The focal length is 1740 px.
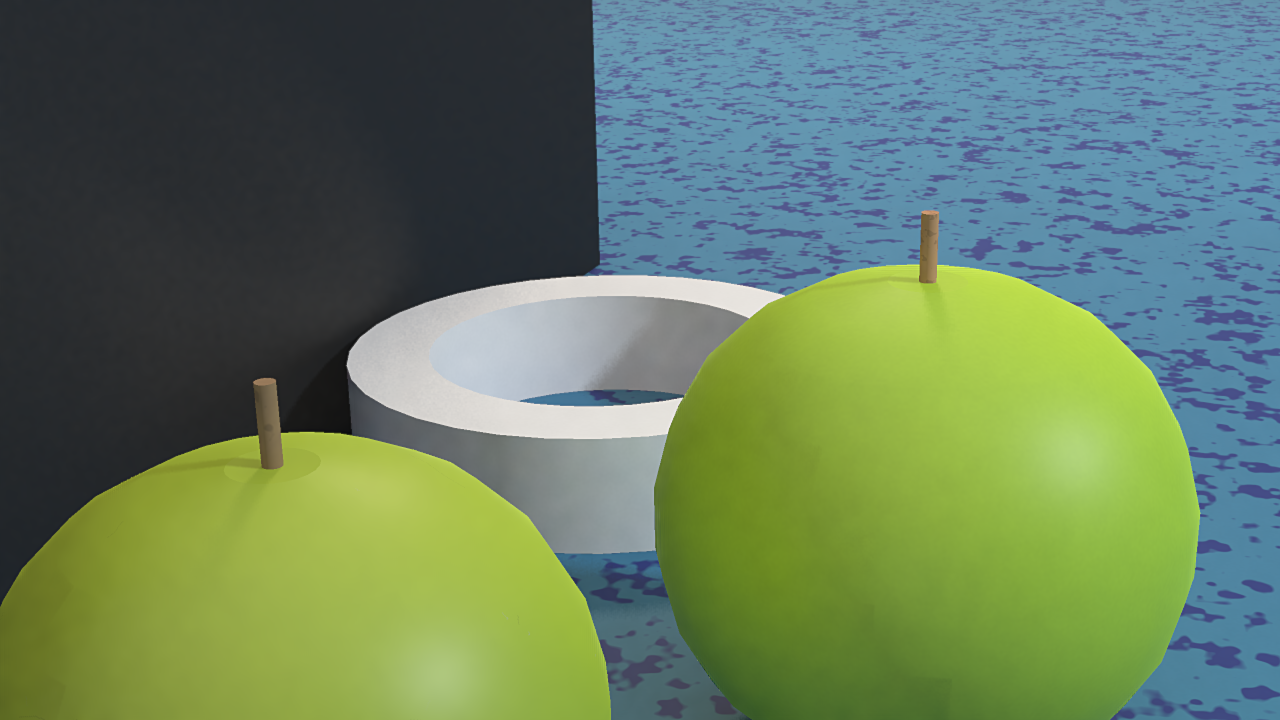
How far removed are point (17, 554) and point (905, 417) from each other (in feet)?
0.53

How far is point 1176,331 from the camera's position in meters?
0.46

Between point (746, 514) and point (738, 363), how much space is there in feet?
0.08

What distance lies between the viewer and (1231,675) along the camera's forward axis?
0.949ft

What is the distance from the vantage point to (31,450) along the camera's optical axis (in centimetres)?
29.9

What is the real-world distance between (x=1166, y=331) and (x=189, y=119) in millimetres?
263

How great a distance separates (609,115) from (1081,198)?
23.4 cm

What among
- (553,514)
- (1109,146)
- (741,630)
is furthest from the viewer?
(1109,146)

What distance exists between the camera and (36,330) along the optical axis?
0.974 feet

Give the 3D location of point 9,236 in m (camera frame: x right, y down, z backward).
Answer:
(-0.104, -0.020, -0.288)

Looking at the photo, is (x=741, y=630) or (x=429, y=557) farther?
(x=741, y=630)

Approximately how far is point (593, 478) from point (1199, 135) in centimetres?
44.3

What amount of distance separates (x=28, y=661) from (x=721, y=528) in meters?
0.09

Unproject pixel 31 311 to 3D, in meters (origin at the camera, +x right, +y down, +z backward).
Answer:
(-0.103, -0.008, -0.295)

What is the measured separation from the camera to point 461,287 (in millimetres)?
447

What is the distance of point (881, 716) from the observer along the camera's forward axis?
0.23 metres

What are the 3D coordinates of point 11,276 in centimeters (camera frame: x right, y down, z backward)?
(-10.5, -1.4, -29.0)

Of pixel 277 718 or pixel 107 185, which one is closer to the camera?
pixel 277 718

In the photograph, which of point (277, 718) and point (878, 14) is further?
point (878, 14)

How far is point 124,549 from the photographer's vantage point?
0.19 m

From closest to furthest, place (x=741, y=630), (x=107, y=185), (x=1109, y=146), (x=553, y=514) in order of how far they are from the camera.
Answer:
(x=741, y=630) → (x=107, y=185) → (x=553, y=514) → (x=1109, y=146)

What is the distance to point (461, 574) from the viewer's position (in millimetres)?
190

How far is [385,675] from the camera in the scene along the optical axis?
179 mm
